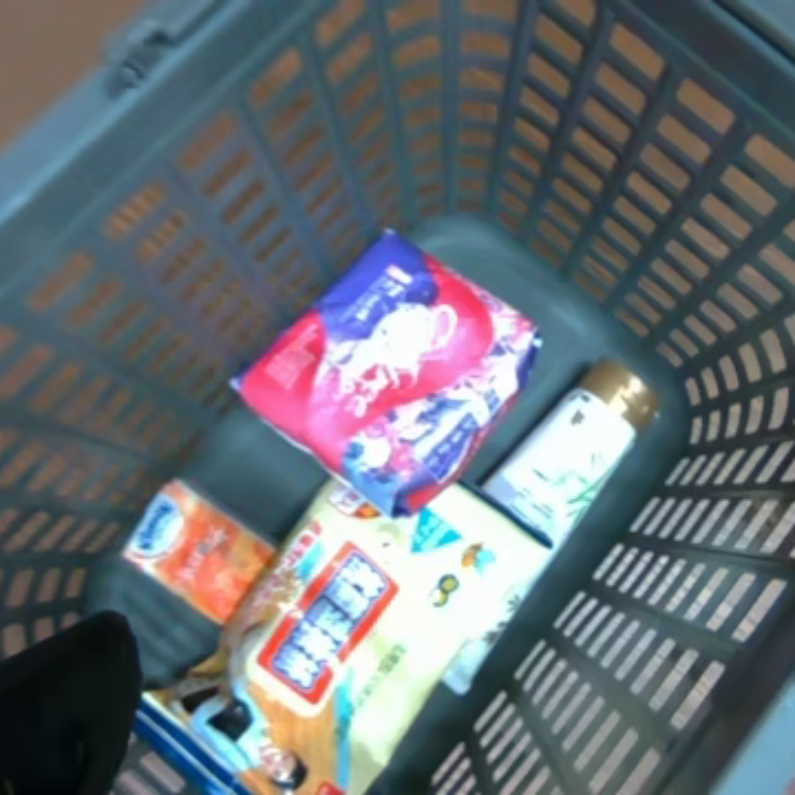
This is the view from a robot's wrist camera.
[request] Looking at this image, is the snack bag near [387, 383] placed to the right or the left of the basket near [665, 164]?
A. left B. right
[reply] A
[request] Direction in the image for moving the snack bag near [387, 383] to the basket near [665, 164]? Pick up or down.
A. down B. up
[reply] B
